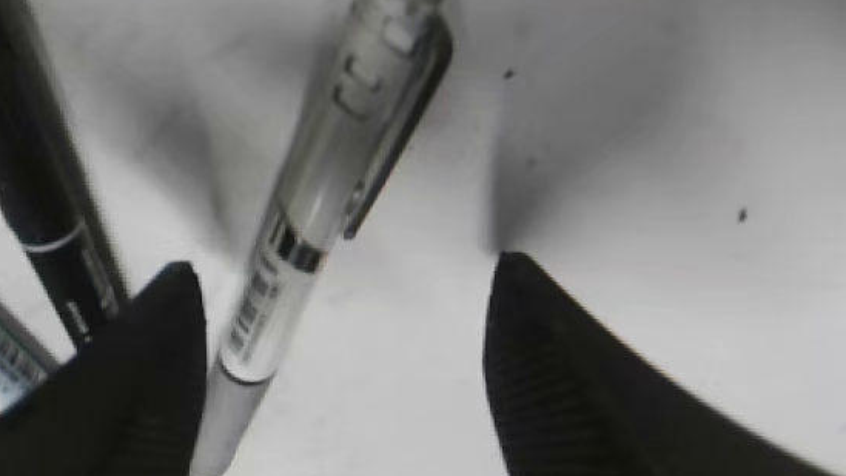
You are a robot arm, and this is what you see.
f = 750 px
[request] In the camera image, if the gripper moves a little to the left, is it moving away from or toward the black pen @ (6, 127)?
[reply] toward
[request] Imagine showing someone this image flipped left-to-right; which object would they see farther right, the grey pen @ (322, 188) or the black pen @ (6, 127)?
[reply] the black pen
